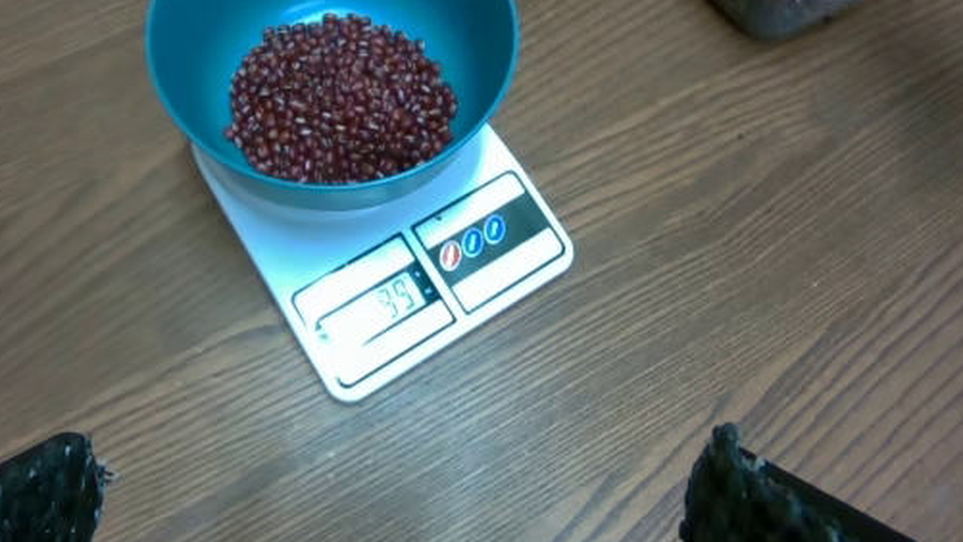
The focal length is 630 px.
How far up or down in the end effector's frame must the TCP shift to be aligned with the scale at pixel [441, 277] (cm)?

down 8.6 cm

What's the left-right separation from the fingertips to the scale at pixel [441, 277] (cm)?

right 1.9 cm

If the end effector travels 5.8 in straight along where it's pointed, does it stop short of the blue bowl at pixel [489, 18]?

yep

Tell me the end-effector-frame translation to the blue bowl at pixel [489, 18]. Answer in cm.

right 4.2 cm, up 3.9 cm, forward 25.6 cm

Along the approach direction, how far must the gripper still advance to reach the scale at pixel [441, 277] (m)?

0.219 m

